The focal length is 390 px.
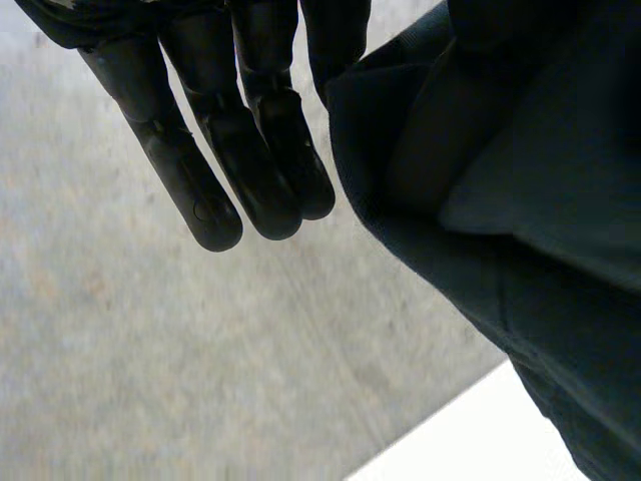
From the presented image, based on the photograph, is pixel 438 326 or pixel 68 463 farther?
pixel 438 326

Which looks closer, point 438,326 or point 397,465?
point 397,465

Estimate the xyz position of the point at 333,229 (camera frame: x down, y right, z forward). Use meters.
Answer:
(-0.022, 0.018, 0.625)

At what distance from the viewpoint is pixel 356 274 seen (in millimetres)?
621

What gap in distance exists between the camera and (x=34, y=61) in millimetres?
559

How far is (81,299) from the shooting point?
52.0cm

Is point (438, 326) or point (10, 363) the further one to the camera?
point (438, 326)

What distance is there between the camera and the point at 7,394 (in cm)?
48.2

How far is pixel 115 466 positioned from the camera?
1.629 feet

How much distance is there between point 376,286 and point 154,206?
0.35 meters

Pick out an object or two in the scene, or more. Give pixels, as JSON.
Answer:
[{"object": "cloth", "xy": [521, 200]}]

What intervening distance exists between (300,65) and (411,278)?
40.1cm

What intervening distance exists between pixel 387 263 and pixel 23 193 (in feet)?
1.74

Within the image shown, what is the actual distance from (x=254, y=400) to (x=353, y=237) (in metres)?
0.28

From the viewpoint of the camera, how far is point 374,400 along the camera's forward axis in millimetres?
593

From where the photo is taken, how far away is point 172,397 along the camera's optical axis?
1.727 ft

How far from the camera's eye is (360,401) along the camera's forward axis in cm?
58.8

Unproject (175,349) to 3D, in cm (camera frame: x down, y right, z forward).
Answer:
(14.5, -20.0, 53.8)
